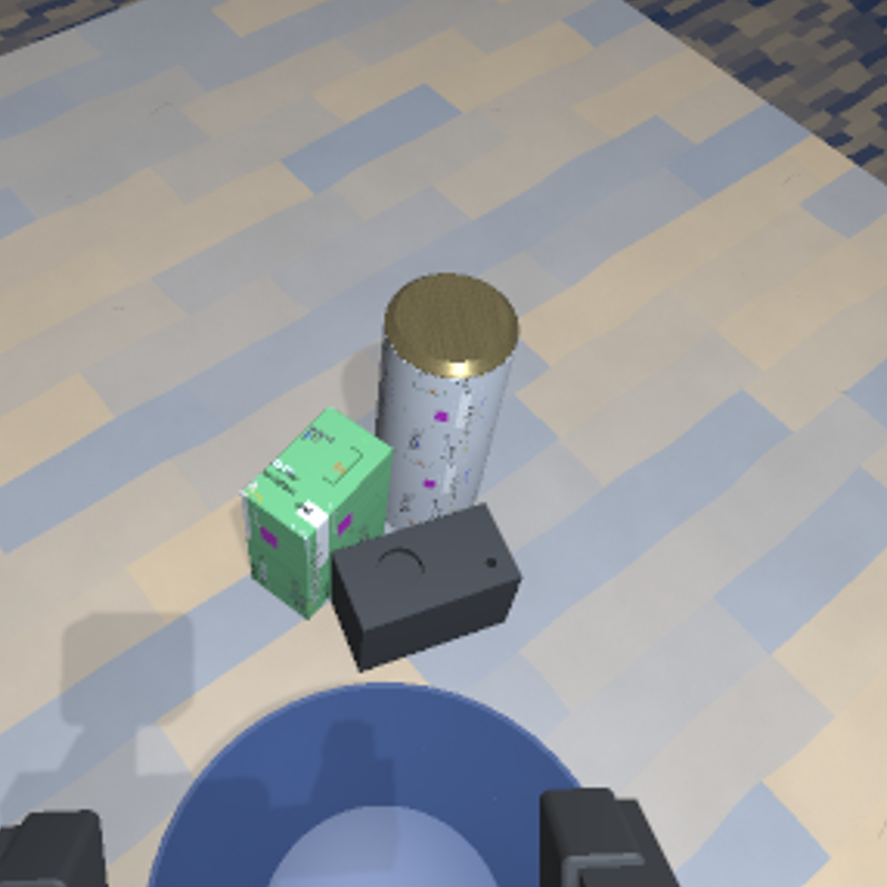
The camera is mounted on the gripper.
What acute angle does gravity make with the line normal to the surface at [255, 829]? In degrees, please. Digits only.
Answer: 48
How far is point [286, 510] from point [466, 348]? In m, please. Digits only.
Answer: 0.10
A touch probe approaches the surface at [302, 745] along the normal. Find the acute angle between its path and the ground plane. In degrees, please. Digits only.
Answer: 40
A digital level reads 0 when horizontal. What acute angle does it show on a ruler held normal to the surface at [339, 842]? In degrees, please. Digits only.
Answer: 90
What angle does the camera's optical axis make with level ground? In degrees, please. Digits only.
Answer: 56
